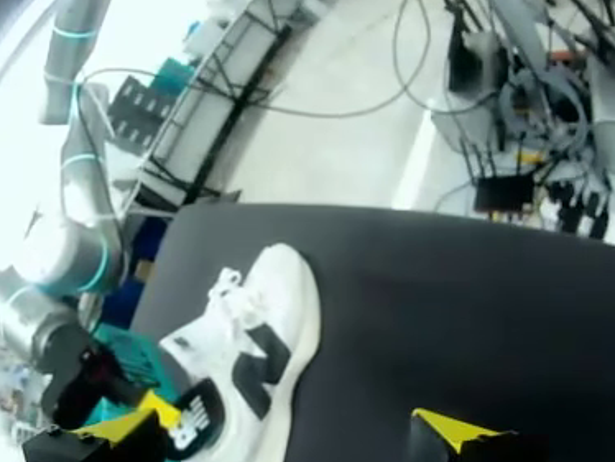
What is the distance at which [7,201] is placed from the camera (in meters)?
2.209

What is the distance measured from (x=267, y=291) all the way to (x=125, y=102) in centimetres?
276.2

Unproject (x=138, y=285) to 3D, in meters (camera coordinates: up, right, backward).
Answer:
(-0.415, -1.389, -2.605)

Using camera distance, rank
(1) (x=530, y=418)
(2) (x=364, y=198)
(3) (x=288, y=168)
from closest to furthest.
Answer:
(1) (x=530, y=418) < (2) (x=364, y=198) < (3) (x=288, y=168)

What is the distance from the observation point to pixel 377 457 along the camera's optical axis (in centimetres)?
26.3

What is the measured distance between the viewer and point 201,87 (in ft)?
10.635

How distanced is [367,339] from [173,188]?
3.129m

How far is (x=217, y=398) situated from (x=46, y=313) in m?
0.238

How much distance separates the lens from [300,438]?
1.096 ft

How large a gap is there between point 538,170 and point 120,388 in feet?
3.741

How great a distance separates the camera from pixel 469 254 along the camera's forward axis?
11.78 inches

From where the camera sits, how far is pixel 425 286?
0.318 meters

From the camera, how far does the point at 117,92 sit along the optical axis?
2.389 m

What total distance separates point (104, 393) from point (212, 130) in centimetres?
337.8

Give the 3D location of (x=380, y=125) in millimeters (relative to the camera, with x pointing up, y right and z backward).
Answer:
(583, 400, -1821)

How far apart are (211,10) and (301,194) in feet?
7.522

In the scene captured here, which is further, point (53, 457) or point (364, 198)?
point (364, 198)

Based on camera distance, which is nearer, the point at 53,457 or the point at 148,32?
the point at 53,457

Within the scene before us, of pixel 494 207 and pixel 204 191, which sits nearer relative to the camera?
pixel 494 207

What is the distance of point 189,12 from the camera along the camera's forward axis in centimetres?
286.5

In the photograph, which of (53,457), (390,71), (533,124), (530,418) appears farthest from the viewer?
(390,71)

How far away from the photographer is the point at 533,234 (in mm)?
259

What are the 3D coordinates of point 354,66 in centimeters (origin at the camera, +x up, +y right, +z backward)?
(120.4, 34.7, -231.7)
